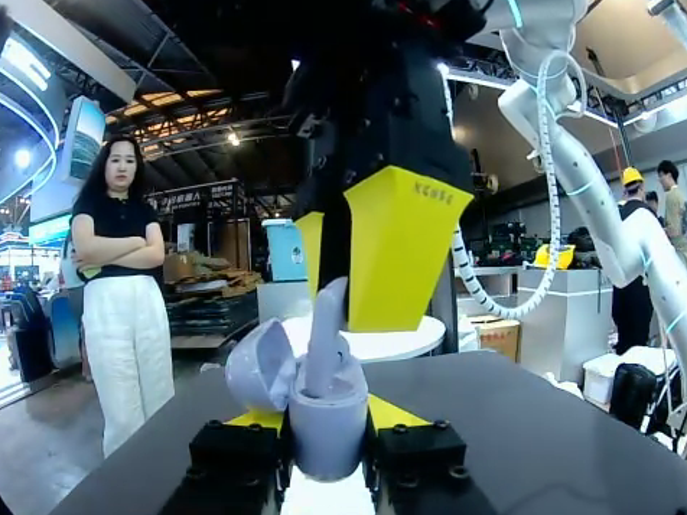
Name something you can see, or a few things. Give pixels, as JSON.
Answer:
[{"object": "lavender earbud", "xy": [328, 315]}, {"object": "lid", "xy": [260, 361]}]

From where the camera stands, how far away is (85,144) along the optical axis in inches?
86.22

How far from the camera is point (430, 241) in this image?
0.072 meters

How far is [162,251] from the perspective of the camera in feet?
3.269

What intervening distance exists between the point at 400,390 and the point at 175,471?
376 mm

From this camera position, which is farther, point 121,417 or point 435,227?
point 121,417

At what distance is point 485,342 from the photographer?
6.946ft

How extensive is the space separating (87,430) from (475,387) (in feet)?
6.846

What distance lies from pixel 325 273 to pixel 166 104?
21.209 ft

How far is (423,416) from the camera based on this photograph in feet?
1.251

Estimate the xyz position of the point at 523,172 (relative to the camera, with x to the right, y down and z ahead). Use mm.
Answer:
(3203, -1569, 4601)

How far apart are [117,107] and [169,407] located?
421.9 centimetres

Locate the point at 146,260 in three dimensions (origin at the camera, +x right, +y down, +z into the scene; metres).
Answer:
(-0.700, -0.002, 0.923)

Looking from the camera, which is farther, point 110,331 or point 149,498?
point 110,331

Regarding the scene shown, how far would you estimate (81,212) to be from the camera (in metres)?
0.778

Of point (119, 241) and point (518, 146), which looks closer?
point (119, 241)

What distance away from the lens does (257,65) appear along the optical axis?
3.939 meters

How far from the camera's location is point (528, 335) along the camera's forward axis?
199.5 cm
